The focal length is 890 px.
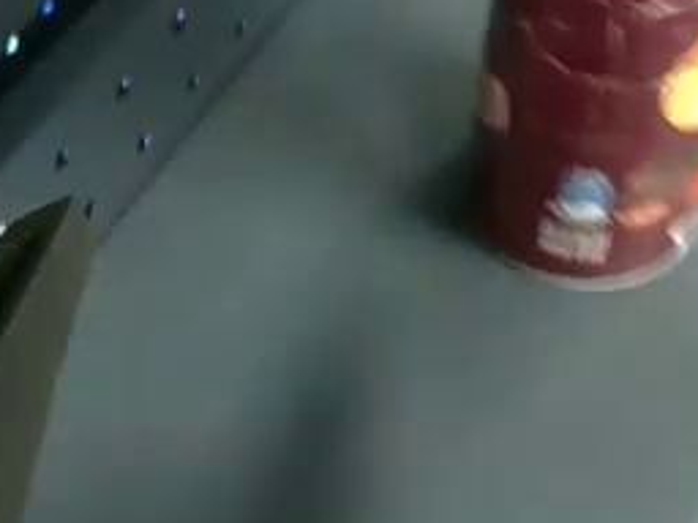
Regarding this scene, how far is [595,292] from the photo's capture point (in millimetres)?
228

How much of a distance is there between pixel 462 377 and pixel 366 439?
1.11 inches

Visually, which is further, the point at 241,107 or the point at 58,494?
the point at 241,107

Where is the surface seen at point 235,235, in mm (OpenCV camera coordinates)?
(-31, -7, 242)

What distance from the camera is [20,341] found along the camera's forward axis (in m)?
0.101

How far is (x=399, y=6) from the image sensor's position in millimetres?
281

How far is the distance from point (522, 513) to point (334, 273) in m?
0.078

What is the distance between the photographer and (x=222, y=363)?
224 mm

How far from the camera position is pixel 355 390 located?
220mm

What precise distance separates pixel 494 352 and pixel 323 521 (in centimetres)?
5.9

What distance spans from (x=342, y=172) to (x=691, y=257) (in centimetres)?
9.6

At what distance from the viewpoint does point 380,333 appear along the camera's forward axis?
0.227 m

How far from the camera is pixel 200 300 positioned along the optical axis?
0.763 ft

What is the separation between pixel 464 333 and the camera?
0.738 ft

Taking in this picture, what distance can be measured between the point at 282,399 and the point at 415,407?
1.29 inches

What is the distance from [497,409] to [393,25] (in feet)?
0.419

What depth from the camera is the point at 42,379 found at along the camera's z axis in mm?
108

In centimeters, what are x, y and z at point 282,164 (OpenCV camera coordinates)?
(-1.9, -2.7, 25.3)

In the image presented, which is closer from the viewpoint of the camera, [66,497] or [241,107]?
[66,497]

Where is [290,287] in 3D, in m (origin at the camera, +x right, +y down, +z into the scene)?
(-0.015, 0.007, 0.234)
